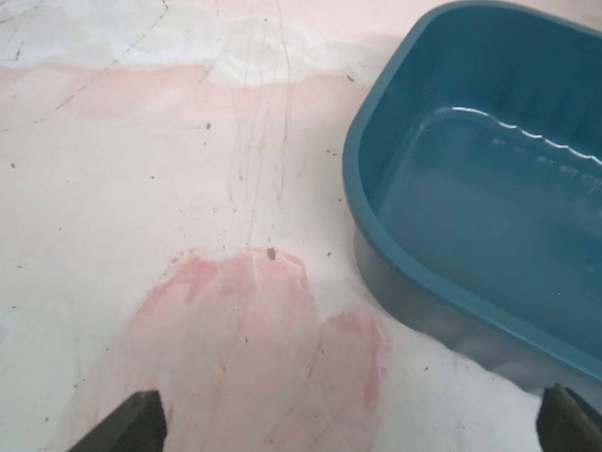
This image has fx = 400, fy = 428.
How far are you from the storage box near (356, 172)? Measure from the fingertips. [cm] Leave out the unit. 7
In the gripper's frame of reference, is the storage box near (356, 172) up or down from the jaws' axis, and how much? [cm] up: 3
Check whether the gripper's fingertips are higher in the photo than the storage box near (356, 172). no
